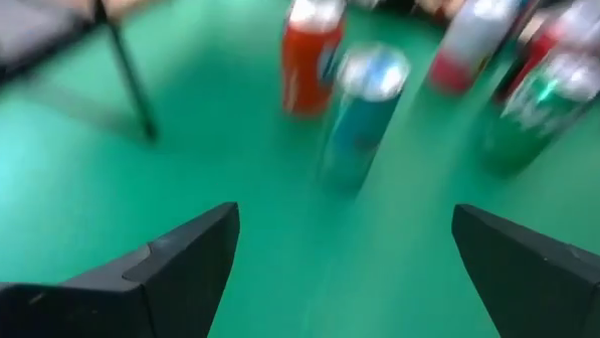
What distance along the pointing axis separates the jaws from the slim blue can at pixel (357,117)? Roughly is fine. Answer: 0.16 m
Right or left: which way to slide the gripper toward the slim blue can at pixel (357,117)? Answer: Right
